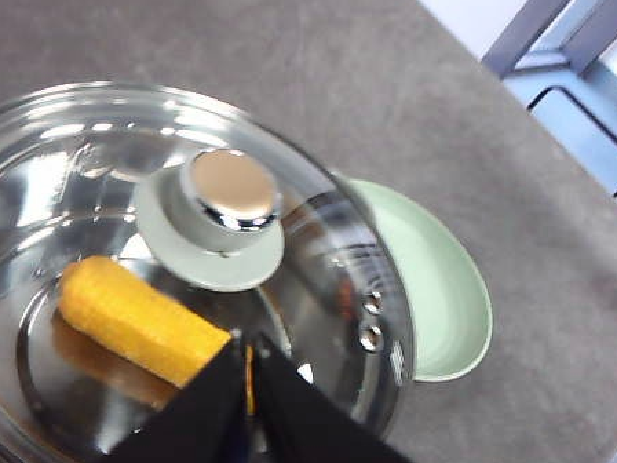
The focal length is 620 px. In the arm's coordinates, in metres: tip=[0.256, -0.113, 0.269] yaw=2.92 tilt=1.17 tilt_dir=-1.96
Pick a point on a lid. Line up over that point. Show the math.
Lid: at (76, 171)
Going straight down, the gripper lands: below the picture
Error right in the picture: about -0.050 m
Error up in the picture: about 0.191 m
Picture right, in the arm's axes = (cos(yaw), sin(yaw)) = (cos(2.92), sin(2.92)) = (-0.976, 0.220)
Picture up, in the arm's axes = (-sin(yaw), cos(yaw)) = (-0.220, -0.976)
Move = error right * picture right + error up * picture up = -0.050 * (-0.976, 0.220) + 0.191 * (-0.220, -0.976) = (0.007, -0.197) m
Target = tip + move = (0.256, -0.113) + (0.007, -0.197) = (0.263, -0.310) m
Length of the move = sqrt(0.007^2 + (-0.197)^2) = 0.197 m
Lined up before the move (within 0.02 m)? 0.197 >= 0.02, so no
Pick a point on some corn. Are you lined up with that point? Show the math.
Corn: at (106, 302)
Going straight down, the gripper lands: below the picture
Error right in the picture: about -0.018 m
Error up in the picture: about 0.130 m
Picture right, in the arm's axes = (cos(yaw), sin(yaw)) = (cos(2.92), sin(2.92)) = (-0.976, 0.220)
Picture up, in the arm's axes = (-sin(yaw), cos(yaw)) = (-0.220, -0.976)
Move = error right * picture right + error up * picture up = -0.018 * (-0.976, 0.220) + 0.130 * (-0.220, -0.976) = (-0.011, -0.131) m
Target = tip + move = (0.256, -0.113) + (-0.011, -0.131) = (0.245, -0.244) m
Length of the move = sqrt((-0.011)^2 + (-0.131)^2) = 0.131 m
Lined up (within 0.02 m)? 0.131 >= 0.02, so no
